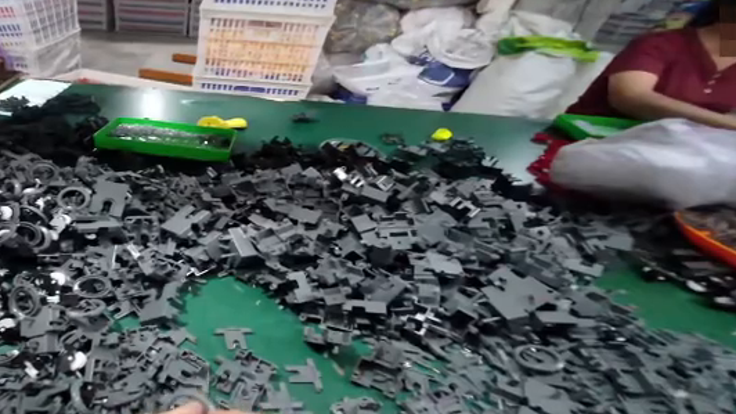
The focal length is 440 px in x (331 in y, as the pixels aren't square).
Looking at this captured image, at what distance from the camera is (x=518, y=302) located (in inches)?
21.34

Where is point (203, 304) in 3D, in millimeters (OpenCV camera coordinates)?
(-173, 147, 471)

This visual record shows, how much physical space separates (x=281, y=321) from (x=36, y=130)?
60.0cm

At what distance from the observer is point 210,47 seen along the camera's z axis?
6.503 ft

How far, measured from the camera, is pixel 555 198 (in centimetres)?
92.6

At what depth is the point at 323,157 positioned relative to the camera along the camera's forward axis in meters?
0.780

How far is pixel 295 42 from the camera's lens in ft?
6.638

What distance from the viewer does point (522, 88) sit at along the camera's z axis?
242.2cm

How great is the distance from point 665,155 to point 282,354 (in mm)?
677

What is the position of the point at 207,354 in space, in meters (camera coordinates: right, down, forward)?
(-0.149, 0.192, 0.416)

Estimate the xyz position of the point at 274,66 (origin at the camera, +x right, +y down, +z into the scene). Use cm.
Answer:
(-41.2, -88.5, 205.6)

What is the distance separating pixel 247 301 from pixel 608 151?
650 millimetres

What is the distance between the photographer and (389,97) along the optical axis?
8.189 feet

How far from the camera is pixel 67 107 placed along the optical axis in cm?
80.1

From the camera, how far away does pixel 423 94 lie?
2607mm
